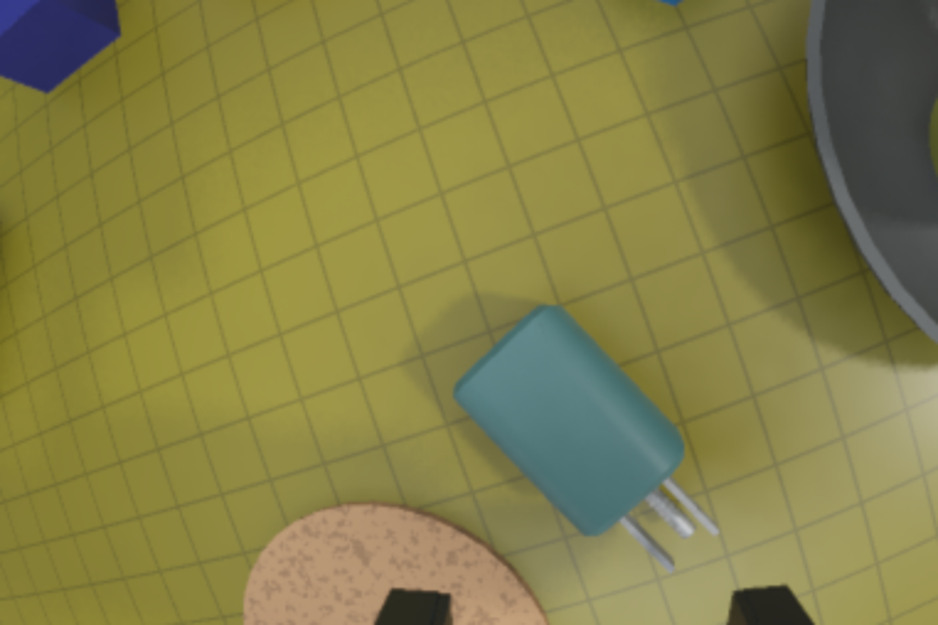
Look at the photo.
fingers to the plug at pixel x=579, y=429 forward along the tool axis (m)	0.026
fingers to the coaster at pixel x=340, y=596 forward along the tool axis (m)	0.052
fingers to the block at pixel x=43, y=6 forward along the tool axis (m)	0.065
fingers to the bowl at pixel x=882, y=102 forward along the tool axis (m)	0.059
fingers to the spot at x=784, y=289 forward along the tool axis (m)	0.058
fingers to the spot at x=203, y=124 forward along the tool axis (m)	0.088
